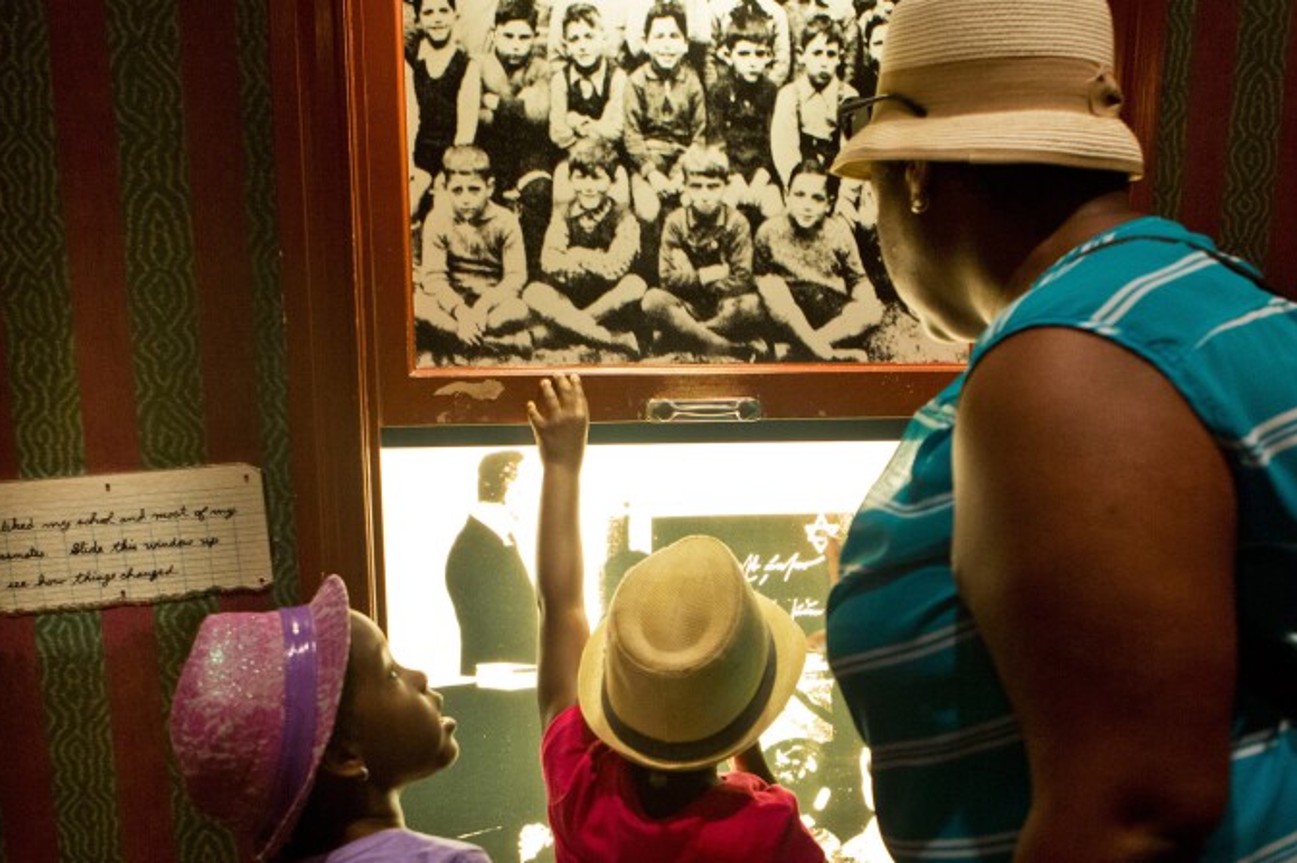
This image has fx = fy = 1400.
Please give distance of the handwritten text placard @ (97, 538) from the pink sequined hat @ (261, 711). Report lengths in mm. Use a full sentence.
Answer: The actual distance between the handwritten text placard @ (97, 538) and the pink sequined hat @ (261, 711) is close to 381 mm.
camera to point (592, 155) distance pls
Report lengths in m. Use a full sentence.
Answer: Point (592, 155) is at a depth of 1.485 m.
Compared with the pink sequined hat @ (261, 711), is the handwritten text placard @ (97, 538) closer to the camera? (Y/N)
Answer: N
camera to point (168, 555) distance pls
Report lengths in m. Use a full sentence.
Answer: Point (168, 555) lies at roughly 1.507 m from the camera.
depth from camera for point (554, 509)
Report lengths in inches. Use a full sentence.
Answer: Point (554, 509) appears at a camera distance of 60.2 in.
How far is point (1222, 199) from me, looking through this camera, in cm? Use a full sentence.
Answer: From the viewpoint of this photo, point (1222, 199) is 163.3 cm away.
